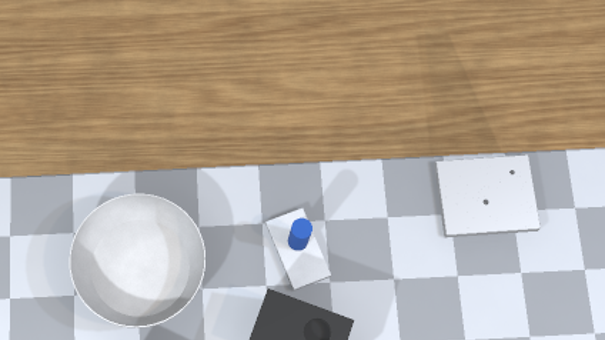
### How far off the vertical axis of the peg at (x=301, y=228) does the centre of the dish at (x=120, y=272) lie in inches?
5.6

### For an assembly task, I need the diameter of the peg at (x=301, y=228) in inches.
0.7

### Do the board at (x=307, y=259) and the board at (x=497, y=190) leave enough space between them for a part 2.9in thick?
yes

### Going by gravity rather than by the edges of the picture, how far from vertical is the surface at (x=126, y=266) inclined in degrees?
90

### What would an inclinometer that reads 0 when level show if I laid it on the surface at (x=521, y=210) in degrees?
0

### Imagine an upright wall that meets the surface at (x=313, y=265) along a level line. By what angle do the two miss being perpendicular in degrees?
0

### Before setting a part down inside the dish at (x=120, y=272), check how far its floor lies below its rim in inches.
1.3

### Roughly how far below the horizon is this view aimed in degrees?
72

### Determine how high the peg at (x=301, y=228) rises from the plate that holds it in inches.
1.9

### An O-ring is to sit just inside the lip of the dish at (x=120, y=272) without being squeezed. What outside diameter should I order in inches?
4.5

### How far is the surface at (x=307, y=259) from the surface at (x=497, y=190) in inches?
7.2

